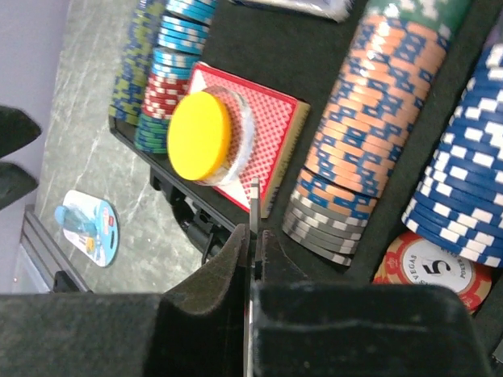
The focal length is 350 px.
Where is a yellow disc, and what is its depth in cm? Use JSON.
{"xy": [199, 131], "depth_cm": 19.2}
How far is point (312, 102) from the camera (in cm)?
17.4
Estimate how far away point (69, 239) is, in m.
0.48
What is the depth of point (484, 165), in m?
0.11
